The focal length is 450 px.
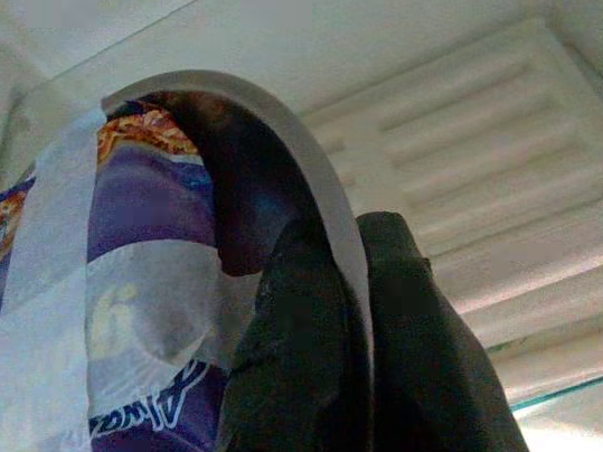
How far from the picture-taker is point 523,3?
286mm

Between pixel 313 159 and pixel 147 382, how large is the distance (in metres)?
0.052

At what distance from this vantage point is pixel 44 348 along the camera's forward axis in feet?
0.321

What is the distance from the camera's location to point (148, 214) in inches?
4.11

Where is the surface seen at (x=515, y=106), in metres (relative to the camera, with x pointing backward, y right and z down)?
(-0.277, 0.133, -0.074)

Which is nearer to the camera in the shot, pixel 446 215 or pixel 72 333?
pixel 72 333

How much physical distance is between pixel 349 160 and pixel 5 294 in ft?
0.736

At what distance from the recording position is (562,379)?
0.701 ft

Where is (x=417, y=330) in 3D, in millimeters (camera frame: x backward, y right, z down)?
(-60, 15, 14)

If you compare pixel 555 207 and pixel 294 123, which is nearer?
pixel 294 123

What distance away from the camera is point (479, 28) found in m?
0.297

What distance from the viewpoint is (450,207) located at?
26.5 centimetres

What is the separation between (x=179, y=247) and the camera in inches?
4.02

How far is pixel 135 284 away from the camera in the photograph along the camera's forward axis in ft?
0.307

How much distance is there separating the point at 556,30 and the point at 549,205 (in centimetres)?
12.7

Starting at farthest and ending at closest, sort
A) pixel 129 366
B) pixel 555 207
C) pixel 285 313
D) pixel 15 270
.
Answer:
1. pixel 555 207
2. pixel 15 270
3. pixel 129 366
4. pixel 285 313

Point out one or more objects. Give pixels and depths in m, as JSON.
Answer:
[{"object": "purple snack packet", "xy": [122, 291], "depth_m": 0.093}]

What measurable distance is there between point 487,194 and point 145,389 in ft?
0.750
